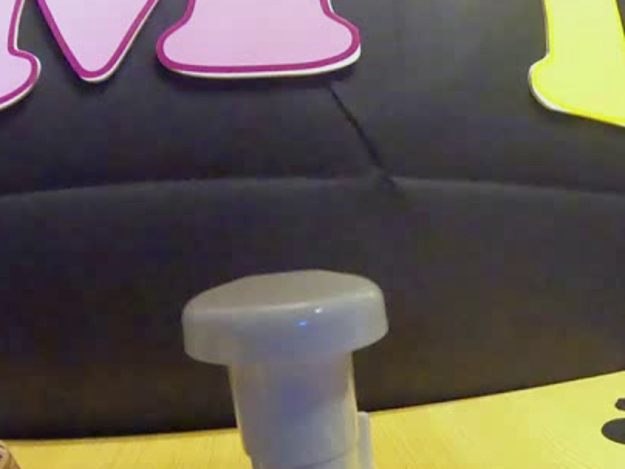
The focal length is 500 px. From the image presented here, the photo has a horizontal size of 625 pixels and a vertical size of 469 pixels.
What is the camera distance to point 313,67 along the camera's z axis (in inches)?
14.40

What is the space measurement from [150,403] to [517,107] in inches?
17.11

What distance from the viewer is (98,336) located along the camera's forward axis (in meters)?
0.376

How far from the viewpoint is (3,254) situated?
0.350 metres

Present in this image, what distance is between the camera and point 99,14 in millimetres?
340

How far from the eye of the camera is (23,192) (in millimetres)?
345

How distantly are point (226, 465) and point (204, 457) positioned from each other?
0.084 feet

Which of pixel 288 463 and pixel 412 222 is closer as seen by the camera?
pixel 288 463

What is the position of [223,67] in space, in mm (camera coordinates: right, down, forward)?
(-68, -148, 358)

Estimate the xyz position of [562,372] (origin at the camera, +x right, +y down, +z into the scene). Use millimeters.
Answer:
(254, 150, 437)

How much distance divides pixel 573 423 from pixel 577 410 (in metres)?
0.028

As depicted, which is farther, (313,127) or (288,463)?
(313,127)

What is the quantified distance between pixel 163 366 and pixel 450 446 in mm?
250

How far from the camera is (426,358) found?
414 millimetres

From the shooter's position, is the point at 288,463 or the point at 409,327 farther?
the point at 409,327

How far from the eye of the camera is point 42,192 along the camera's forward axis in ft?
1.142

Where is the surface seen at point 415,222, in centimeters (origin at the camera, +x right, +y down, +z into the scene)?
(8.1, -1.3, 39.1)

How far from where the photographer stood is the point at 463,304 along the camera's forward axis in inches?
16.04

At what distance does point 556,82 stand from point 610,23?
0.416 ft

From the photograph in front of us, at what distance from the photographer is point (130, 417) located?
0.397 metres

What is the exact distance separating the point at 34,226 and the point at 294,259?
0.692ft
